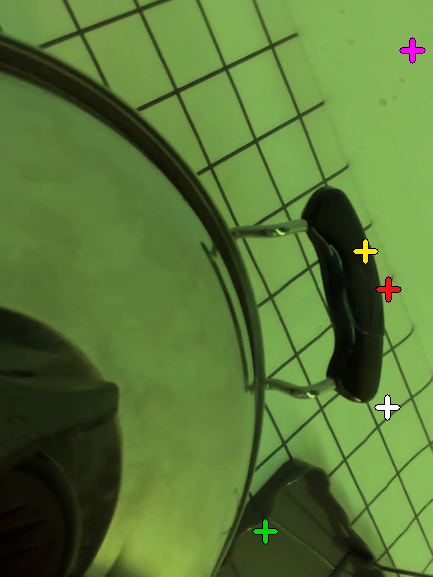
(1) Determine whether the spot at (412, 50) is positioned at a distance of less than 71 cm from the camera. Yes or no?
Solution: yes
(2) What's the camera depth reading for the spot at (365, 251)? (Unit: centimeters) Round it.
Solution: Close to 23 cm.
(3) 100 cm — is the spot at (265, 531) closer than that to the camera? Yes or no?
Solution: yes
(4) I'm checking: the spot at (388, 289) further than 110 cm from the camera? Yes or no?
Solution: no
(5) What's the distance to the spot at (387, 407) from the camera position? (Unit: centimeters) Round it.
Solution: It's 48 cm away.
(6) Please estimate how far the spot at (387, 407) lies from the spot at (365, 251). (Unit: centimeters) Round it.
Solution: Just about 28 cm.
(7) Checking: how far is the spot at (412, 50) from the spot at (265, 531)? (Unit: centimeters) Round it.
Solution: I get 35 cm.
